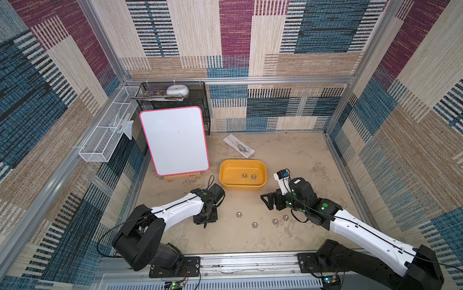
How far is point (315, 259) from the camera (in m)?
0.749
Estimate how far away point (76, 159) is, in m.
0.627
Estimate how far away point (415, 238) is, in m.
0.677
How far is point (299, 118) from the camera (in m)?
1.191
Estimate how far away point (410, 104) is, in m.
0.678
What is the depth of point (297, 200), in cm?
62.4
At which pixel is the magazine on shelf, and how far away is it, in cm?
(155, 95), 93.1 cm
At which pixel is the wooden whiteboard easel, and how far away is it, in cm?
(171, 178), 99.1 cm
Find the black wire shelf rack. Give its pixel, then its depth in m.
(197, 88), 0.926 m
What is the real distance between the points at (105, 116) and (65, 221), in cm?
41.3
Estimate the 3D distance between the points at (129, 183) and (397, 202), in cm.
125.6
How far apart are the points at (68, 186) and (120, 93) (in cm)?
47.5
